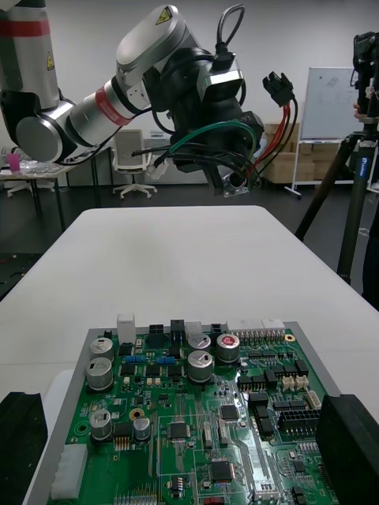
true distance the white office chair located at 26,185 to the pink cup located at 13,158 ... 2243 millimeters.
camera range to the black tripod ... 947 millimeters.
